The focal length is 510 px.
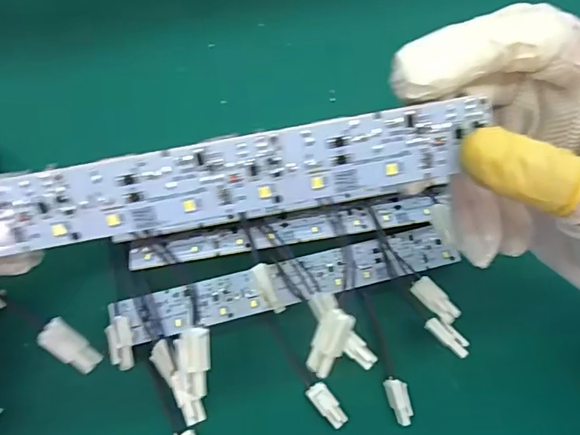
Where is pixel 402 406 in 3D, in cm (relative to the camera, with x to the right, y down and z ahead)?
(6.5, 10.8, 28.5)

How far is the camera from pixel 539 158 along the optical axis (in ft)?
0.49

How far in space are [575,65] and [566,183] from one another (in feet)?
0.12

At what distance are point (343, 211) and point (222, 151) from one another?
143 millimetres

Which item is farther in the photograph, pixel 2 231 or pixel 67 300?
pixel 67 300

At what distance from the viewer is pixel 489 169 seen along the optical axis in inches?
5.90

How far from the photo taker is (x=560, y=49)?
0.15 m

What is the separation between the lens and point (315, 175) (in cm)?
16.1

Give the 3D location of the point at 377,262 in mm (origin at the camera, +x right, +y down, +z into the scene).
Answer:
(51, 26, 289)

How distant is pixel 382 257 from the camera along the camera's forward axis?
29.0 centimetres

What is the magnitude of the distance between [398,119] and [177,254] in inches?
6.17

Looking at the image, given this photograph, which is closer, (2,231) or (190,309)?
(2,231)

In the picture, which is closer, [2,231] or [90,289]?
[2,231]

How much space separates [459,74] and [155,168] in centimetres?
9.4

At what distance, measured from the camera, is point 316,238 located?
0.914ft

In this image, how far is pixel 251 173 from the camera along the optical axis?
0.526 feet

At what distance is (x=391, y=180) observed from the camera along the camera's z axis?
6.43 inches

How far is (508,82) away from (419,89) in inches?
1.75

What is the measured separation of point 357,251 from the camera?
0.952 feet

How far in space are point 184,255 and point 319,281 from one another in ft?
0.24

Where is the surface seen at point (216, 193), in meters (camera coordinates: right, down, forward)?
(-0.022, -0.007, 0.162)
